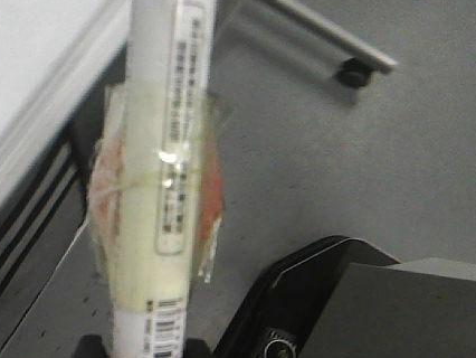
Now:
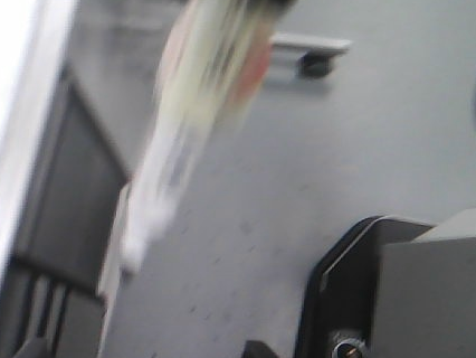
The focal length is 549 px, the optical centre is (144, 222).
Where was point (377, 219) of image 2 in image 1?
[349, 238]
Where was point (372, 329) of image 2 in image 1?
[308, 337]
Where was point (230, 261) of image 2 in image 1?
hidden
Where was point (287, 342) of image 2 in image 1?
[219, 324]
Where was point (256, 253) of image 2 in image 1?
[223, 231]
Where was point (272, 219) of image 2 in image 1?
[249, 205]
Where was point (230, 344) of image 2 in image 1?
hidden
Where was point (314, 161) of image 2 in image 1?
[309, 166]
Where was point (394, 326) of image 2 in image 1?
[336, 340]
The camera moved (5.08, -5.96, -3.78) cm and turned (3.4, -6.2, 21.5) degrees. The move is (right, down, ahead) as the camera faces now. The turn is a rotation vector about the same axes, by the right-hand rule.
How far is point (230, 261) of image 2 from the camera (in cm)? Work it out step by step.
Same point in image 1: hidden, so can't triangulate
Estimated depth: about 107.4 cm
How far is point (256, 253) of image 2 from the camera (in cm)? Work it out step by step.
Same point in image 1: (223, 231)
Lens distortion: small
Corrected for the turn = (223, 231) rotated by (-3.4, 6.2, -21.5) degrees = (287, 222)
Disparity in x = 287 - 256 = 31 px
Pixels from centre = 287 - 144 = 143 px
Depth = (focal length * move right - pixels from centre * move ahead) / disparity = (549 * 5.08 - 143 * (-3.78)) / 31 = (2788.92 - (-540.54)) / 31 = 3329.46 / 31 = 107.4 cm
